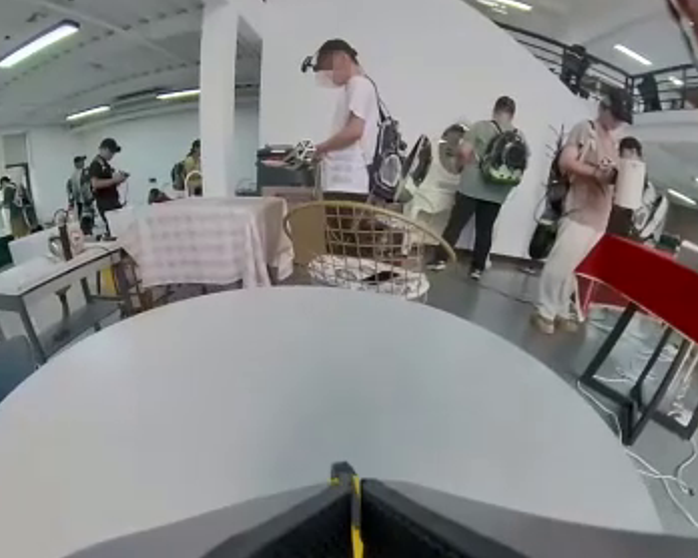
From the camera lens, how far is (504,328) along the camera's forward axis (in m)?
1.911

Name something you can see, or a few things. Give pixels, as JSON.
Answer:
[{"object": "table", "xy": [239, 410]}]

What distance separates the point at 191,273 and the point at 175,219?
0.248 metres

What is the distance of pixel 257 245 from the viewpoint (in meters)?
1.287

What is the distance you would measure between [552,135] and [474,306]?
2.410 metres

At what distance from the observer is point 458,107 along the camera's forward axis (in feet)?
9.972

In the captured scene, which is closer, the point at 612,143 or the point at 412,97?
the point at 612,143

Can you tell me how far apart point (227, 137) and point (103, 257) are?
168.9cm

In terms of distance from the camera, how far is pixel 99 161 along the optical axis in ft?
9.283

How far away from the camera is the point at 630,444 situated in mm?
914

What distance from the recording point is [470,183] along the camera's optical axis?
258.8 cm

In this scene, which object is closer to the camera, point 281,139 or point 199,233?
point 199,233

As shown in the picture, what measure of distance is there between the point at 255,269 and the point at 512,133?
8.064 feet

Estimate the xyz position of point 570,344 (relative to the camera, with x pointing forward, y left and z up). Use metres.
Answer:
(1.739, -1.509, -0.387)

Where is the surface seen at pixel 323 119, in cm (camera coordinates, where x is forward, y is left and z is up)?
(318.7, 27.0, 172.8)

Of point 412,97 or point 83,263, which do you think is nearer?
point 83,263

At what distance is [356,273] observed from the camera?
3.432 ft

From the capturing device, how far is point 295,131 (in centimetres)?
325.2
